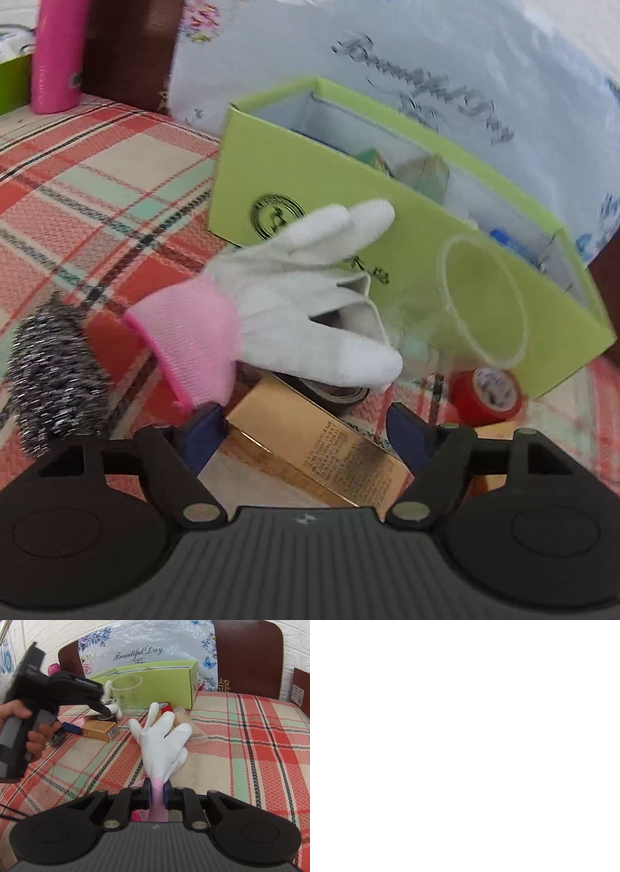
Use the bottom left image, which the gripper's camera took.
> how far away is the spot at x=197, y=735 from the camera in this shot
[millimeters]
About 235mm.
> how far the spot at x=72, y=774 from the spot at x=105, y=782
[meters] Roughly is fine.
About 0.06m.
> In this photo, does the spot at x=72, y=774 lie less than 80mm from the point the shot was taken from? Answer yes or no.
No.
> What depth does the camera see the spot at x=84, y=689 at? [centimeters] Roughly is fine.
About 18cm.
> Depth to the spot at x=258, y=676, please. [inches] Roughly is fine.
About 12in.
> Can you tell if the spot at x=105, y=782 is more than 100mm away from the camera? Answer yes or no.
Yes.
